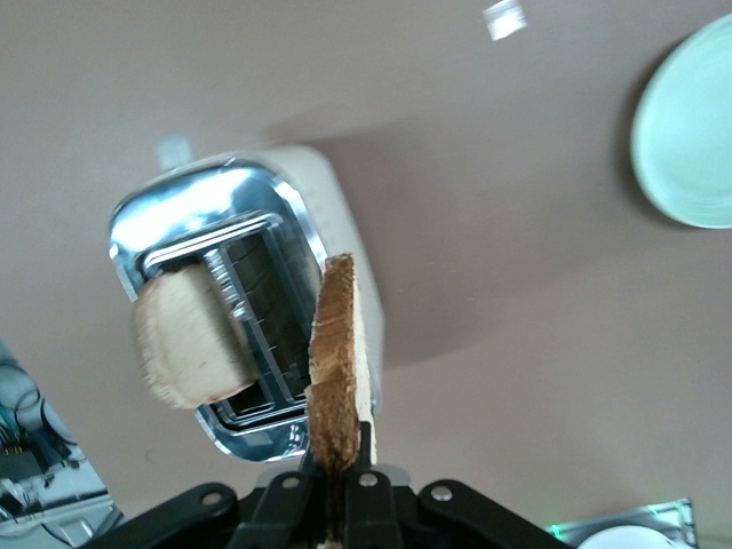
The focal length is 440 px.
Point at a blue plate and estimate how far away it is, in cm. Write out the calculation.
Pixel: (682, 125)
Edges: (681, 44), (681, 221)
Apparent size = 221 − 44 = 177 px
True size ≈ 16.8 cm
Depth = focal length × true size ÷ apparent size = 440 × 16.8 ÷ 177 = 41.8 cm
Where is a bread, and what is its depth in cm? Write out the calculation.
Pixel: (195, 353)
Edges: (167, 274), (210, 403)
Apparent size = √((210 − 167)² + (403 − 274)²) = 136 px
True size ≈ 9.6 cm
Depth = focal length × true size ÷ apparent size = 440 × 9.6 ÷ 136 = 31.1 cm
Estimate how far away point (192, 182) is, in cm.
29.5
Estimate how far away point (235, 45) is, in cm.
43.4
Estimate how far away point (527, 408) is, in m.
0.558
